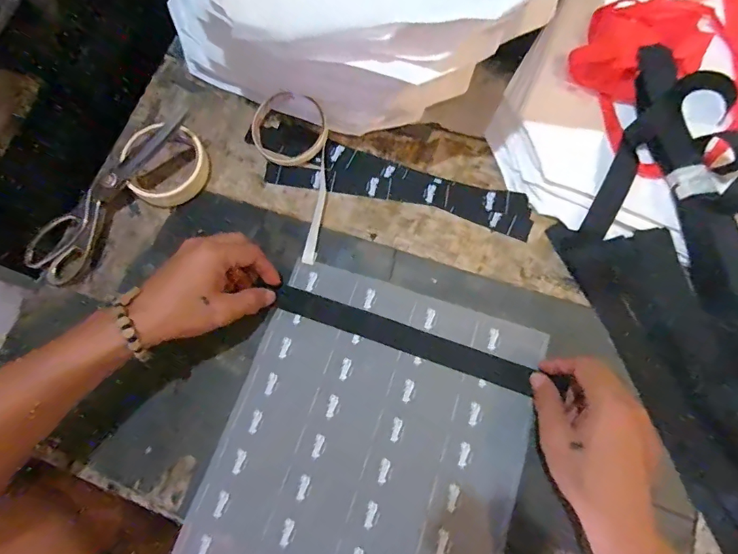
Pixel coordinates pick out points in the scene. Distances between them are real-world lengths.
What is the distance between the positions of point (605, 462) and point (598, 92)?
1.165 ft

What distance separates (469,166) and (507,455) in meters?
0.291

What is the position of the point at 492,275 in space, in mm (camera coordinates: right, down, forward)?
(124, -1, 446)

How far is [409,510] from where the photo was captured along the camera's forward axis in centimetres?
37.6

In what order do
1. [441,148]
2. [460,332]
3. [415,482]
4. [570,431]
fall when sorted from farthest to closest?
1. [441,148]
2. [460,332]
3. [415,482]
4. [570,431]

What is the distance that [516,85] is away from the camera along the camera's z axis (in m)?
0.469

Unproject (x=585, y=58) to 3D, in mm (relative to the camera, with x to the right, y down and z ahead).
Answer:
(218, -220, 448)

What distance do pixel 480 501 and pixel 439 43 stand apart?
38.1 cm

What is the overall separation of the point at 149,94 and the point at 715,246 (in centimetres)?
61.2

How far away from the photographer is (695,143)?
1.397 feet

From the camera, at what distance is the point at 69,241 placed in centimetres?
45.2

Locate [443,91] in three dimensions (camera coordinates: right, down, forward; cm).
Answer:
(8.1, -20.3, 48.3)

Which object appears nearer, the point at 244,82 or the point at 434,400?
the point at 434,400

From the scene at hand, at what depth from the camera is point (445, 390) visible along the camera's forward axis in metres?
0.410

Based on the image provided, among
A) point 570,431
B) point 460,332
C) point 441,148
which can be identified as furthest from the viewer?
point 441,148

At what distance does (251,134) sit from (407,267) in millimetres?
233

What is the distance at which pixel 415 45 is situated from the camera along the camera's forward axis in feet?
1.190

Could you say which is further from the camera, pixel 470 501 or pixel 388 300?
pixel 388 300

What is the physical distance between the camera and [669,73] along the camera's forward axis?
1.456 feet

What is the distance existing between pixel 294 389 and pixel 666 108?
453 millimetres

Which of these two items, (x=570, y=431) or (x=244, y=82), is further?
(x=244, y=82)

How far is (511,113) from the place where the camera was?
463 millimetres

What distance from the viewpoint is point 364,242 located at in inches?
18.08
